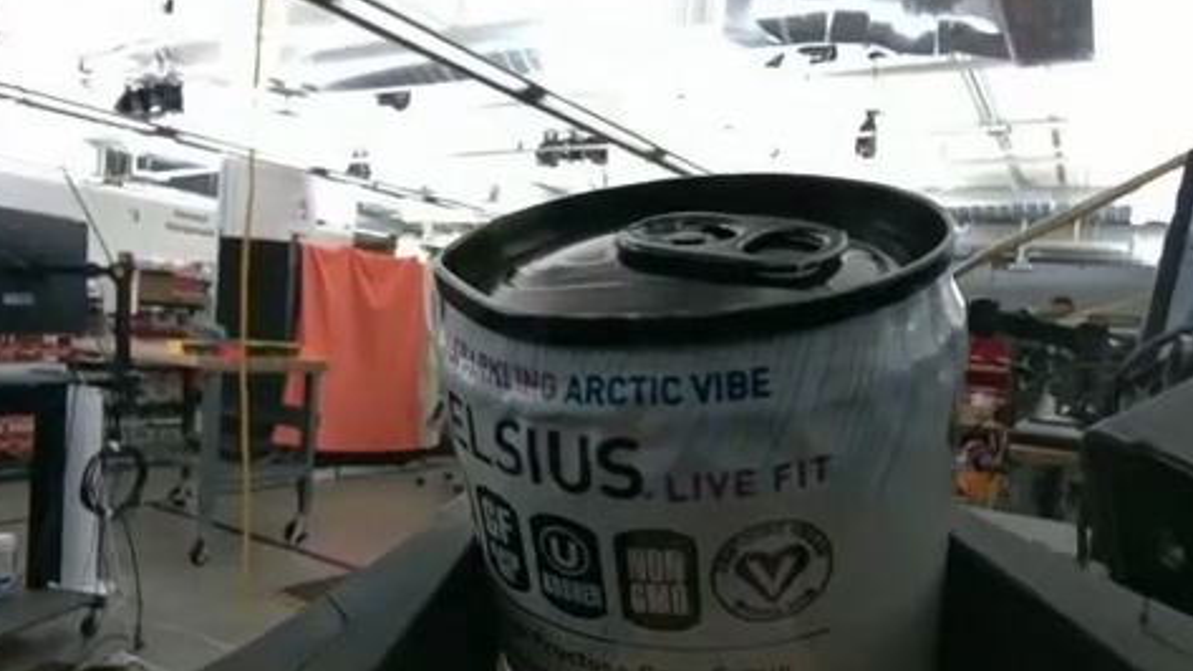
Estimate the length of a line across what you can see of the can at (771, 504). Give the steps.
Real size ≈ 4.6 cm
Endpoints: (472, 504), (947, 504)
Size in pixels = 947 - 472 = 475 px
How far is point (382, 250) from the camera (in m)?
5.203
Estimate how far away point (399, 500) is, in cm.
501.0
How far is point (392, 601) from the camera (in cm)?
7.3
